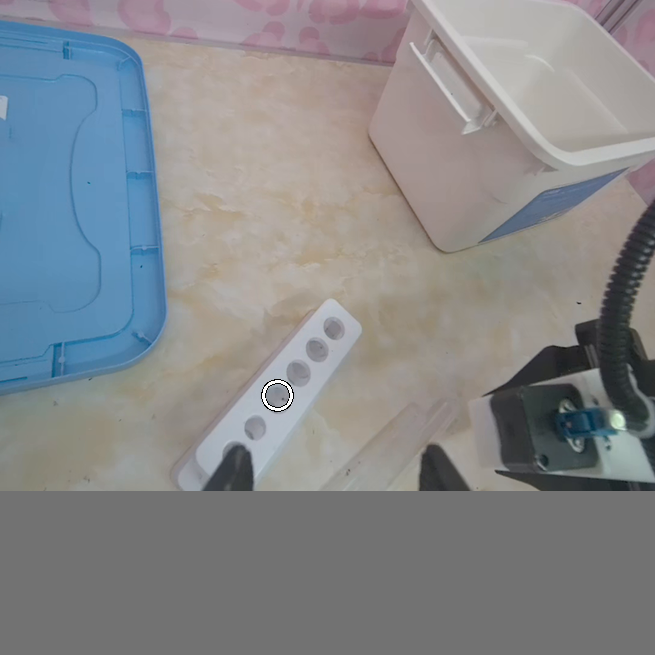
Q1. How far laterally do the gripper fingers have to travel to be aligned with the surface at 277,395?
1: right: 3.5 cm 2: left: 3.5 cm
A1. 2

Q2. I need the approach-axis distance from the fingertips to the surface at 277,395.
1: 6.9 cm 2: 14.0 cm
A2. 2

